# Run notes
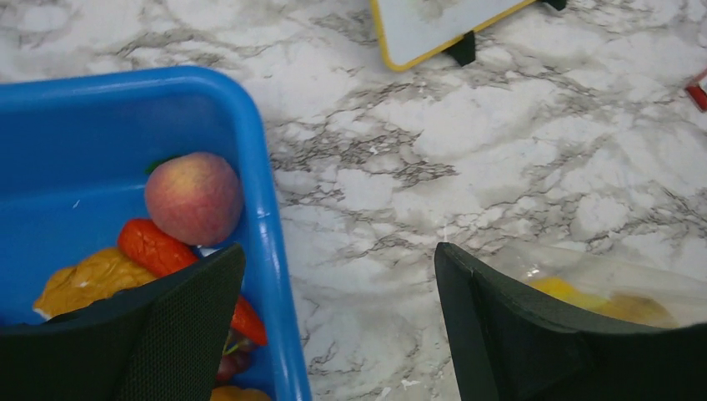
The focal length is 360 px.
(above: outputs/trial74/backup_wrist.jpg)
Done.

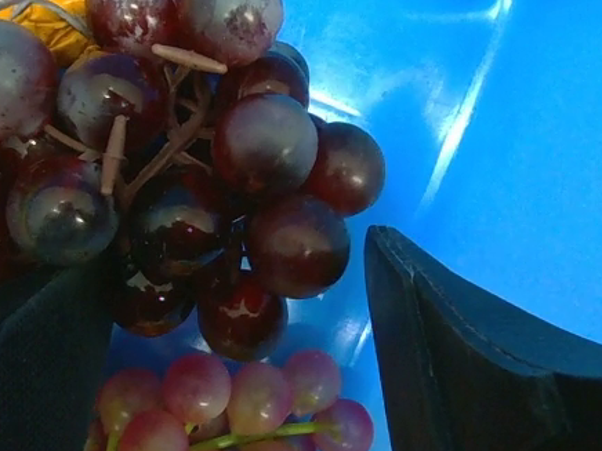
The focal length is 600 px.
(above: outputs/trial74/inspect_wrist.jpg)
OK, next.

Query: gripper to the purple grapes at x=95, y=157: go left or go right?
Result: Left.
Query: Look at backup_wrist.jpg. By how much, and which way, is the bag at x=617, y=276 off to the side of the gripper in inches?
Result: Right: 11.5 inches.
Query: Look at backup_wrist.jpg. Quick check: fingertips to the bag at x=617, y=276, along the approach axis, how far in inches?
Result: ~4.2 inches.
